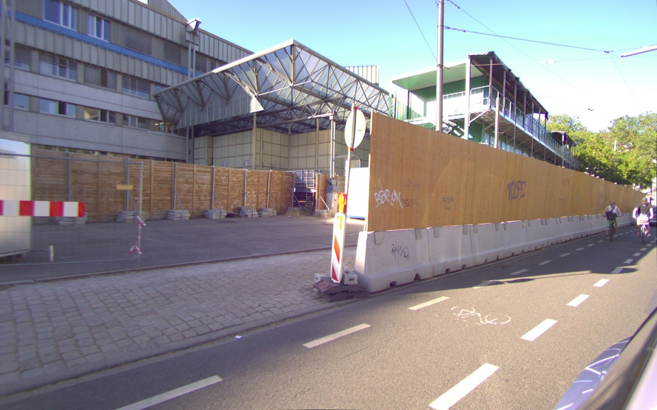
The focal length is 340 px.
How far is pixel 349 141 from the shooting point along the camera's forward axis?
5493 mm

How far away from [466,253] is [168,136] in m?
27.5

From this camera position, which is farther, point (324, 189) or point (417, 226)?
point (324, 189)

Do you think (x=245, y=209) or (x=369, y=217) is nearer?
(x=369, y=217)

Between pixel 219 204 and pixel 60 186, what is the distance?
6.50 metres

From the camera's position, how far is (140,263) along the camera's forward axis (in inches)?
269

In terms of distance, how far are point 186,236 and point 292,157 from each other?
1759cm

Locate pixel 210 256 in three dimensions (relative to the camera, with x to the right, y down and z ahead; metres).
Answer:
(-2.61, 1.22, 7.79)

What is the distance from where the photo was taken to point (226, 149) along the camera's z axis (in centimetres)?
2780

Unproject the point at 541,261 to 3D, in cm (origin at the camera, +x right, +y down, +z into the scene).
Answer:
(599, 159, 934)

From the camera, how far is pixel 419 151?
268 inches

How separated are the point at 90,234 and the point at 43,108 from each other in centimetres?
2420

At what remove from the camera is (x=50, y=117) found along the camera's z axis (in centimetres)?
2267

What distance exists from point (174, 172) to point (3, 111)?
13715 mm

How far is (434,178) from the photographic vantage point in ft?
23.8

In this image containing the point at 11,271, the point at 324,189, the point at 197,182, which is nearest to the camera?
the point at 11,271

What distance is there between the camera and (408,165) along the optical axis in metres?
6.60

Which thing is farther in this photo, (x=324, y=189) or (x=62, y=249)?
(x=324, y=189)

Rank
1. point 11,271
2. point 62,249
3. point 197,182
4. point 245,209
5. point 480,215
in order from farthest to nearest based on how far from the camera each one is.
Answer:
1. point 245,209
2. point 197,182
3. point 480,215
4. point 62,249
5. point 11,271

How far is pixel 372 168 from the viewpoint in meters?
5.86

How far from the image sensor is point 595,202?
58.7 ft

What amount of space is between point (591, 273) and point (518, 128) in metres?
16.9

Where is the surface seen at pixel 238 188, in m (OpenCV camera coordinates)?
(-4.61, -0.64, 18.33)
